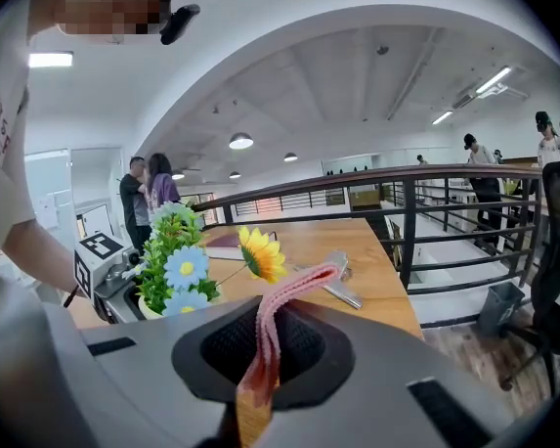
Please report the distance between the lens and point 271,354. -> Roughly 8.0 centimetres.
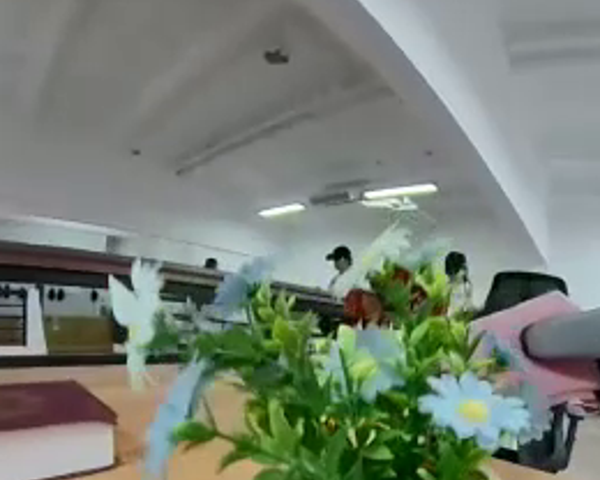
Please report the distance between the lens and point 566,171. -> Roughly 395.0 centimetres.
